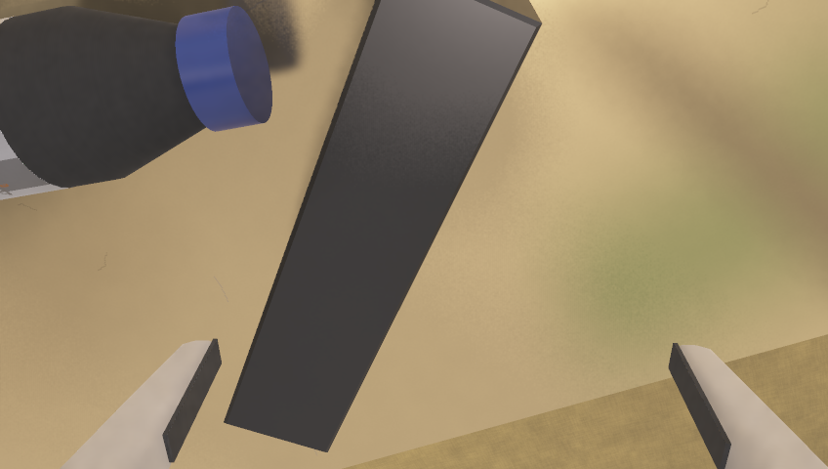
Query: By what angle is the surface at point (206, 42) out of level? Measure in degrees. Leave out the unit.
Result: 42
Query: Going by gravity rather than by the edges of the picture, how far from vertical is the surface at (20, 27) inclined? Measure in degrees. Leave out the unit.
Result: 21
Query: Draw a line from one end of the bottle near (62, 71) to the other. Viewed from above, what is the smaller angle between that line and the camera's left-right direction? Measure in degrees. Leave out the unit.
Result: 11
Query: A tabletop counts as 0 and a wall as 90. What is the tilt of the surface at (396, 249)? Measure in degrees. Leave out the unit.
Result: 0
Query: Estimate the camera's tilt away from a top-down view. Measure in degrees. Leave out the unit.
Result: 32
